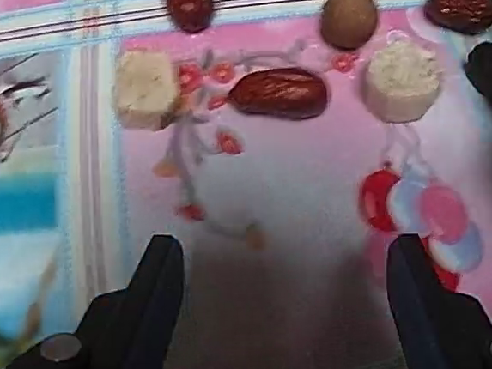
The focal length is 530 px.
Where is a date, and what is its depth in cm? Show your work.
Pixel: (285, 91)
Edge pixels: (232, 86), (328, 97)
Size in the image = sqrt((328 - 232)^2 + (97 - 86)^2) = 97 px
True size: about 3.1 cm
Depth = focal length * true size / size in the image = 530 * 3.1 / 97 = 16.9 cm
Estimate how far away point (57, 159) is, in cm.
16.0
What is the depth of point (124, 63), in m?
0.165
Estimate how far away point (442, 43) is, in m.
0.198
